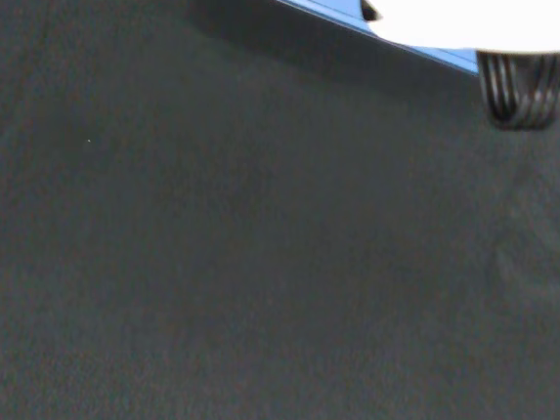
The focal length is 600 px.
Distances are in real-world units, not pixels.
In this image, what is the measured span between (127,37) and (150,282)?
11.9 centimetres

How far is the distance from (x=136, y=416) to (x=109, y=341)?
0.035 metres

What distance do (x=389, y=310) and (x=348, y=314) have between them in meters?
0.019

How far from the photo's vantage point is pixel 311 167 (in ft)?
0.920

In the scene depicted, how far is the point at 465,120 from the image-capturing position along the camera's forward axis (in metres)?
0.283

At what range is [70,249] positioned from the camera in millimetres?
274

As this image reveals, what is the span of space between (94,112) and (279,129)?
0.087m

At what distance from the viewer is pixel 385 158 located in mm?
281

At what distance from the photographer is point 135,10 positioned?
0.959ft

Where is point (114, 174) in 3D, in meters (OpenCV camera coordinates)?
(-0.077, -0.017, 0.280)

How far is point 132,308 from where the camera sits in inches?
10.63

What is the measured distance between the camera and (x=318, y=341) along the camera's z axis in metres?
0.268

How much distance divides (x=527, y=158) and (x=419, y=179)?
2.01 inches

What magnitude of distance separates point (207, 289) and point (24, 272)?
3.24 inches

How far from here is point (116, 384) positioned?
0.867ft

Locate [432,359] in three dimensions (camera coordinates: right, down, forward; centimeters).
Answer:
(6.8, 6.7, 26.7)

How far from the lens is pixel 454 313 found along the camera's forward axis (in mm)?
270

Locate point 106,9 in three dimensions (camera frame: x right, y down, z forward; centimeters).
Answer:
(-8.4, -9.7, 29.2)
